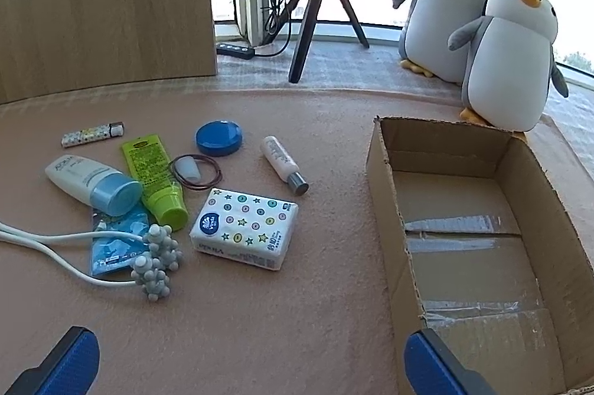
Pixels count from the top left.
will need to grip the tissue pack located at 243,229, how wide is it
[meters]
0.077 meters or so.
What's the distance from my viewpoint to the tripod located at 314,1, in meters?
It's about 0.424 meters away.
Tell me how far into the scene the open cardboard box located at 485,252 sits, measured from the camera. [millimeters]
The depth is 283 millimeters.
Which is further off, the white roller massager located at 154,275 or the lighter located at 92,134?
Probably the lighter.
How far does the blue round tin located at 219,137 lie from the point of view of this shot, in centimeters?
38.1 centimeters from the camera.
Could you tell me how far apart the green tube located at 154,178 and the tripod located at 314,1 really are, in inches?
approx 12.8 inches
